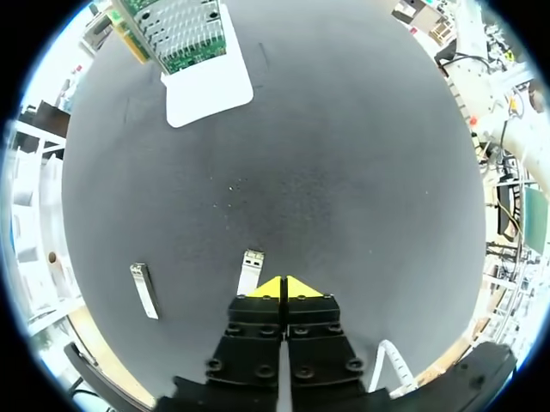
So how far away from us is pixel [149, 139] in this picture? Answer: Close to 12.7 cm.
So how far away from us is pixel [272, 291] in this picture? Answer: Close to 10.3 cm.
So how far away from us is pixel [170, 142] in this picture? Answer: Close to 12.9 cm.
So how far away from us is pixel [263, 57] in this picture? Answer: Close to 13.5 cm.
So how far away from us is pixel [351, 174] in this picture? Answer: Close to 14.1 cm.
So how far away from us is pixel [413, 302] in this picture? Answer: Close to 14.8 cm.
